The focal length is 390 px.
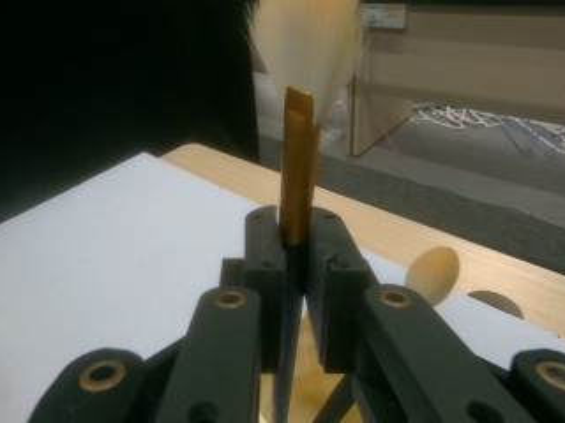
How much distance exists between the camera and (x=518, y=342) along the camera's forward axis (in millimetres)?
318

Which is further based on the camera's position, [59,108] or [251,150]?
[251,150]

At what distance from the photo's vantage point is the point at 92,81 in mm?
1158

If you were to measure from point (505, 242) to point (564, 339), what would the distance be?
1181 mm

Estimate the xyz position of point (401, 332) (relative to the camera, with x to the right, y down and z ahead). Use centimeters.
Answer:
(1.9, 1.9, 6.2)

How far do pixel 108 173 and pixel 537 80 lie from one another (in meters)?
1.346

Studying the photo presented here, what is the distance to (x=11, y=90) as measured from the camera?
96.4 cm

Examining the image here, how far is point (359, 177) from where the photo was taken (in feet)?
5.711

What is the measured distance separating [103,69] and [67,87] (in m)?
0.138

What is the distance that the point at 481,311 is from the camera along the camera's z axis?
0.344m

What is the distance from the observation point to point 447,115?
215.7cm

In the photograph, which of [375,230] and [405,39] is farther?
[405,39]

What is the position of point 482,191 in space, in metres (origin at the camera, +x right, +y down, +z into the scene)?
(0.803, -0.082, 1.604)

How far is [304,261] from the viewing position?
96 mm

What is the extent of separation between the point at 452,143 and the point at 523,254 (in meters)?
0.759

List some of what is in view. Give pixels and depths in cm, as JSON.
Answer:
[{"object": "brush", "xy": [299, 182], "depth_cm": 9.0}]

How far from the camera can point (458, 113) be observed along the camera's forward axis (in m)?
2.173

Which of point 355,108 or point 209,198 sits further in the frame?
point 355,108
